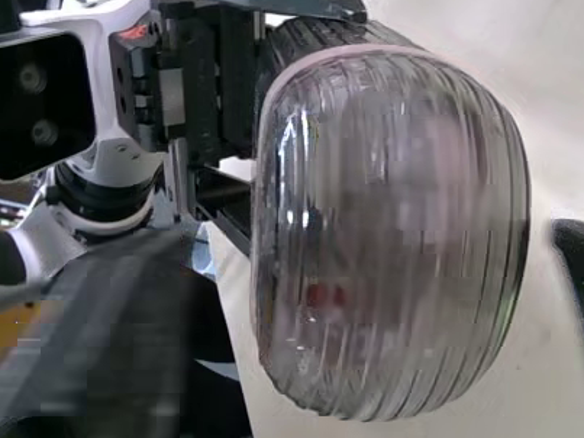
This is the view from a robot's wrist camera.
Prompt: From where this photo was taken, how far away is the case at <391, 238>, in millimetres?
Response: Roughly 92 millimetres

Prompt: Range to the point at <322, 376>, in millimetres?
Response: Roughly 96 millimetres

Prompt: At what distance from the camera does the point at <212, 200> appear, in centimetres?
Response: Roughly 18.8 centimetres

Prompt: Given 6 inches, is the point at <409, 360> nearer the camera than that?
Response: Yes

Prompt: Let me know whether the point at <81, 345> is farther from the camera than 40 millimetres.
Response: Yes

